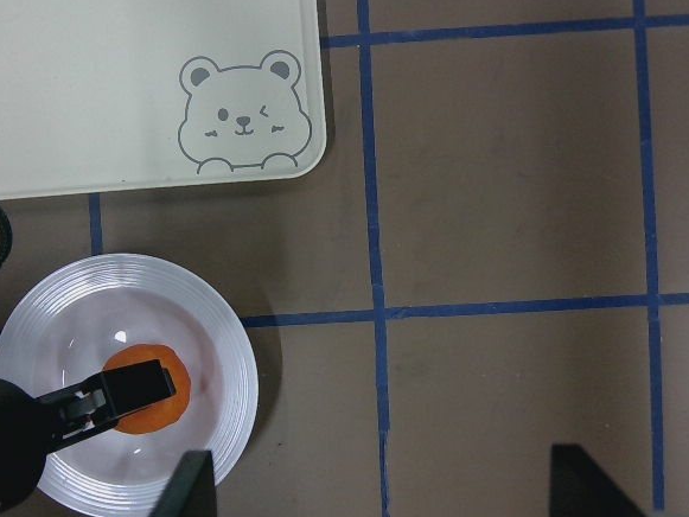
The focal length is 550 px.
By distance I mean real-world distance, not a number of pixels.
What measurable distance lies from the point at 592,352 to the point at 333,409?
0.229 m

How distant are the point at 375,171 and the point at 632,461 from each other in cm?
33.8

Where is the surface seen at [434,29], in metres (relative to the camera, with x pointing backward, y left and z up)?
(-0.473, -0.077, 0.196)

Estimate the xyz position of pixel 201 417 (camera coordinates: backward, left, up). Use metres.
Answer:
(-0.473, 0.123, -0.137)

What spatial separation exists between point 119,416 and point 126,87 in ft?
0.950

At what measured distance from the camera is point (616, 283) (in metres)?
0.477

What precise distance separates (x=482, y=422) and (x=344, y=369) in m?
0.129

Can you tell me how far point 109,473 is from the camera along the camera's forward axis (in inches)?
18.31

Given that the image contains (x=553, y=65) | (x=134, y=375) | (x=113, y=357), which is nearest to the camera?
(x=134, y=375)

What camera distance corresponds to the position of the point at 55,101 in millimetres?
477

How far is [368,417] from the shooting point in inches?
19.03

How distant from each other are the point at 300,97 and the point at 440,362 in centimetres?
25.9

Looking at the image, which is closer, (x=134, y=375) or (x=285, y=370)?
(x=134, y=375)

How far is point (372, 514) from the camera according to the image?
0.486 meters

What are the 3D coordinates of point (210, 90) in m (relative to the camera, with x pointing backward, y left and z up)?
(-0.475, 0.115, 0.145)

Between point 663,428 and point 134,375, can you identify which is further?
point 663,428

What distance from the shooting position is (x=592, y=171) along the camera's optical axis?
0.475 metres

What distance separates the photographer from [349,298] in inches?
18.93

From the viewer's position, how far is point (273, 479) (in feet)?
1.595

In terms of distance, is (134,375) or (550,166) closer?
(134,375)

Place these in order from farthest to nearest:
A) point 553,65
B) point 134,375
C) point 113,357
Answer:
point 553,65 > point 113,357 > point 134,375

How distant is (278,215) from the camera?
18.88 inches

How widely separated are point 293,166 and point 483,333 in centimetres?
21.9
